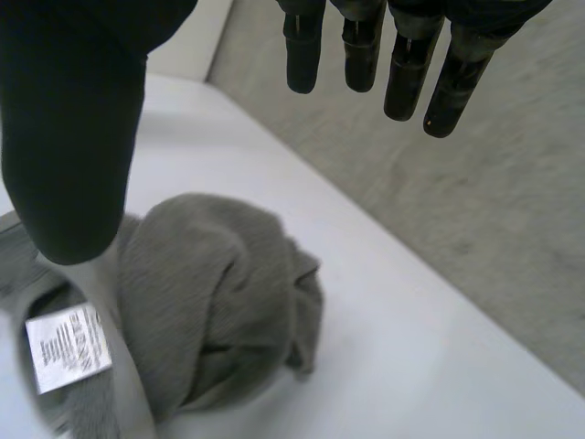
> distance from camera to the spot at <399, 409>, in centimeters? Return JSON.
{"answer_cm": 39.2}
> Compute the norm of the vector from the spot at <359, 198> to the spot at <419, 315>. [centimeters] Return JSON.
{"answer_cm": 29.4}
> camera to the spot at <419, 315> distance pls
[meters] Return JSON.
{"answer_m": 0.566}
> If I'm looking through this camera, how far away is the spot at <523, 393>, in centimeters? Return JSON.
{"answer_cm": 51.2}
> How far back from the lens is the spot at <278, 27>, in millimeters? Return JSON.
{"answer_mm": 845}
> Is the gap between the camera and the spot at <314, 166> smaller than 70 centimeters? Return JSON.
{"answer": false}
